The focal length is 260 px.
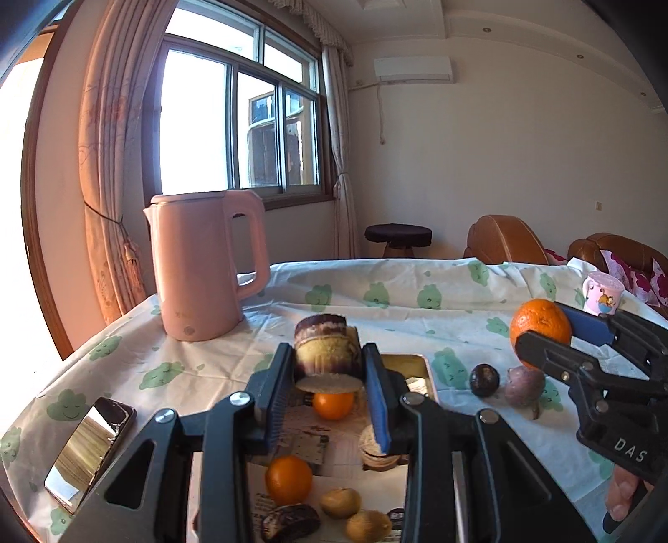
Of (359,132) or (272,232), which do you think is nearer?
(272,232)

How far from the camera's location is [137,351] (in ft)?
0.958

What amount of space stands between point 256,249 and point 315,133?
84.33 inches

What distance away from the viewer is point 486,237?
144.9cm

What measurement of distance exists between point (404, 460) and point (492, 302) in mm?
345

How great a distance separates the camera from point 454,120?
6.109 feet

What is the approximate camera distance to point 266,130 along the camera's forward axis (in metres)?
1.562

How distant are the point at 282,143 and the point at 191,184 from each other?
0.842 metres

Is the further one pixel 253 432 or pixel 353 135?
pixel 353 135

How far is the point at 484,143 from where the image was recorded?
1.823 m

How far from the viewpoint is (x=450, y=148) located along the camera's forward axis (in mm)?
1994

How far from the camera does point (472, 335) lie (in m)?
0.325

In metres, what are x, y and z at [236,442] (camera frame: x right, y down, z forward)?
(-0.025, 0.043, 0.058)

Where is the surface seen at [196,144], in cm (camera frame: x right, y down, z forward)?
(-68.3, -74.3, 106.9)

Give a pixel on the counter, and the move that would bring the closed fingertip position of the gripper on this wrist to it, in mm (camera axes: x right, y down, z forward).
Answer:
(397, 309), offset (113, 2, 265)

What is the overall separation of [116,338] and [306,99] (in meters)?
2.404

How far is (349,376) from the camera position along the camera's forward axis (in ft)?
0.332

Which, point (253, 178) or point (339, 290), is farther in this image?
point (253, 178)
